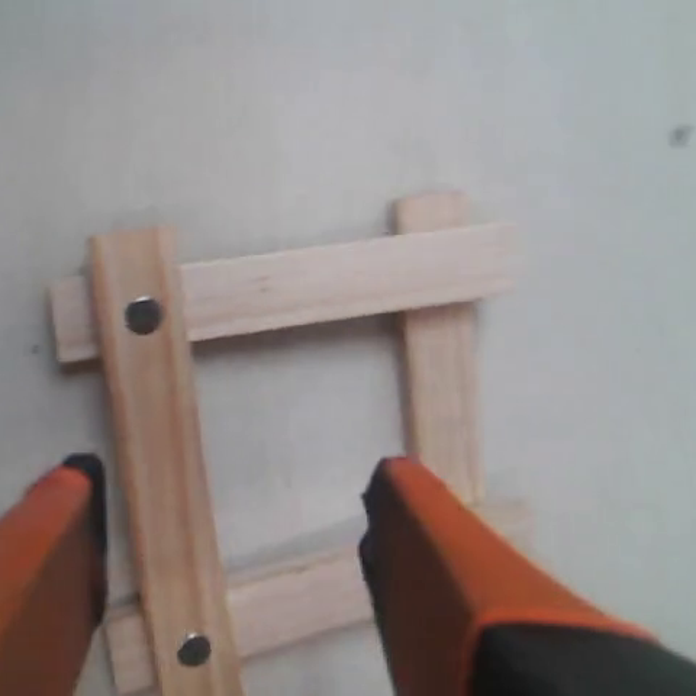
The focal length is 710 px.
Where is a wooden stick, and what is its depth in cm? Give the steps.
Location: (148, 354)
Edges: (122, 473), (201, 460)
Size in pixels = √((201 − 122)² + (473 − 460)²) = 80 px
Real size ≈ 1.7 cm
Depth = focal length × real size ÷ size in pixels = 710 × 1.7 ÷ 80 = 15.1 cm
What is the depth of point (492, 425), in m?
0.192
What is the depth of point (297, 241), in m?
0.165
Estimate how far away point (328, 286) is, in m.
0.160
